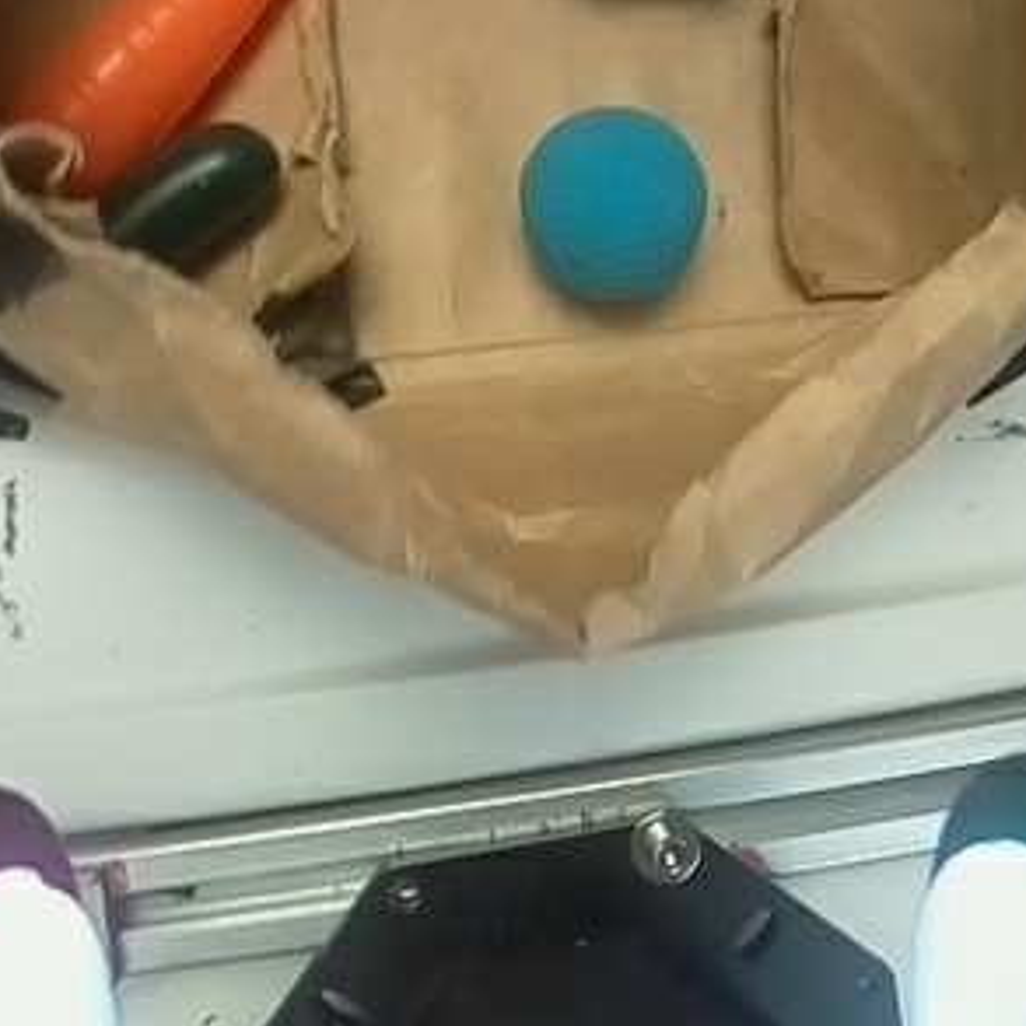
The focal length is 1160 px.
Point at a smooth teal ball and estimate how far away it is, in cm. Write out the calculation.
Position in the image: (611, 208)
Endpoints: (612, 106), (612, 306)
Span in pixels = 306 - 106 = 200 px
Real span ≈ 4.2 cm
Depth = focal length · real span / span in pixels = 1160 · 4.2 / 200 = 24.4 cm
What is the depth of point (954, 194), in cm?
26.4
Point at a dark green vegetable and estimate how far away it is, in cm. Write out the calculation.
Position in the image: (187, 194)
Endpoints: (157, 150), (236, 244)
Span in pixels = √((236 - 157)² + (244 - 150)²) = 123 px
Real span ≈ 2.6 cm
Depth = focal length · real span / span in pixels = 1160 · 2.6 / 123 = 24.5 cm
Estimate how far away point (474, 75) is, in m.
0.265
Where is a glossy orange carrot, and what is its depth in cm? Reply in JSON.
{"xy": [173, 12], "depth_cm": 25.0}
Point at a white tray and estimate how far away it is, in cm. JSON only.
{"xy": [446, 653], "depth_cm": 26.8}
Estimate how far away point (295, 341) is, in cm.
26.2
